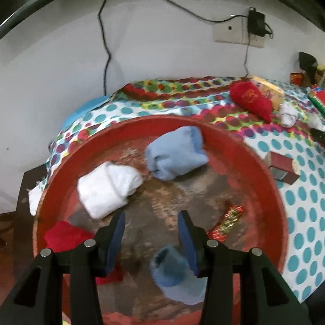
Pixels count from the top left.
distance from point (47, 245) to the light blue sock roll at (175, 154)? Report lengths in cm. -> 19.6 centimeters
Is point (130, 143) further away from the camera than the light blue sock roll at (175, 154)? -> yes
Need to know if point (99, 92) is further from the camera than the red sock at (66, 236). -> yes
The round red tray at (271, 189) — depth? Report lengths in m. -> 0.152 meters
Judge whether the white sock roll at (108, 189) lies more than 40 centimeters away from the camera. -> no
